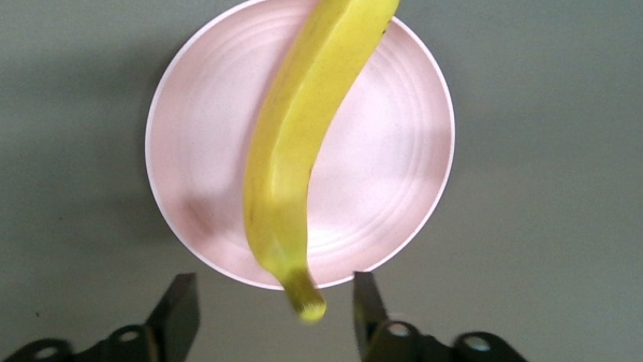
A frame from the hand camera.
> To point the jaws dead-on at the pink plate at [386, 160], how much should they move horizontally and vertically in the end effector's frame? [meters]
0.071 m right, 0.031 m up
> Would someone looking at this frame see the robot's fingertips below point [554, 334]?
No
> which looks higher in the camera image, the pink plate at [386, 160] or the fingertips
The pink plate at [386, 160]
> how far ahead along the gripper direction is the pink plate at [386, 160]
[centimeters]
About 12.6 cm
